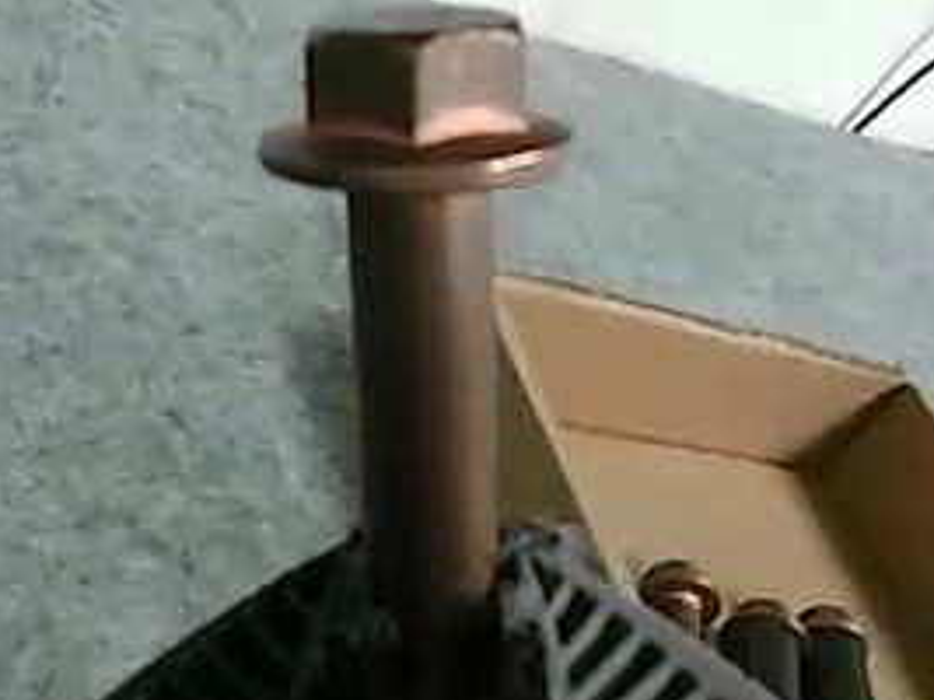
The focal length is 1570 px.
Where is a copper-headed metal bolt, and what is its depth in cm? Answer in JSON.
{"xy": [683, 586], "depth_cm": 35.0}
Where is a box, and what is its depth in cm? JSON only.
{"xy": [753, 456], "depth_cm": 44.1}
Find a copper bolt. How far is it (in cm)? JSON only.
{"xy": [421, 131], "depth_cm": 10.4}
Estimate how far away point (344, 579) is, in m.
0.120
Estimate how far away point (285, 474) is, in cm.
33.2
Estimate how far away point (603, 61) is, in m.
0.617
